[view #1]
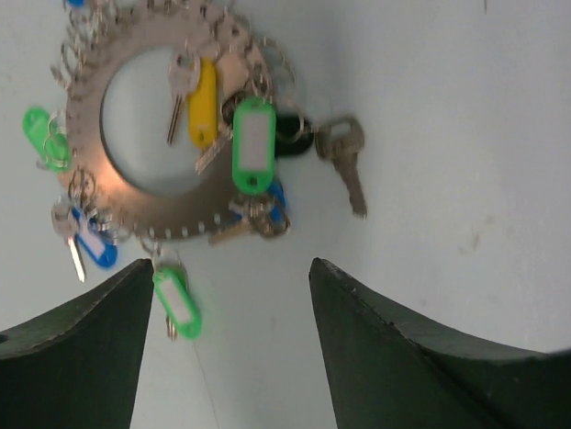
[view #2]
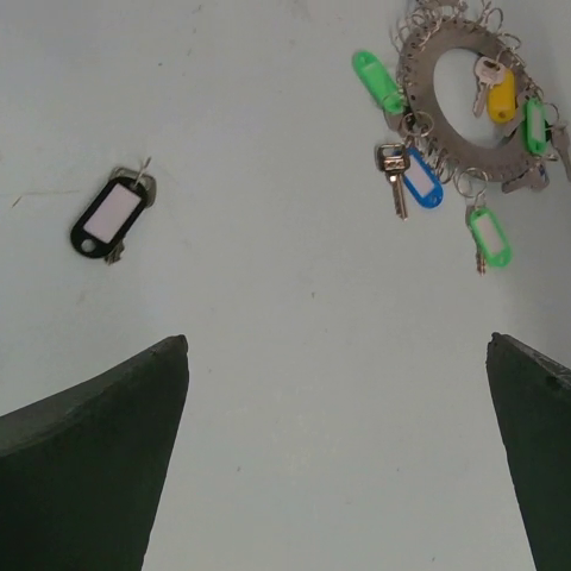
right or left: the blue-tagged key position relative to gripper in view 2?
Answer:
right
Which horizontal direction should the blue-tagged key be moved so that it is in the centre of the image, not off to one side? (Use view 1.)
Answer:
right
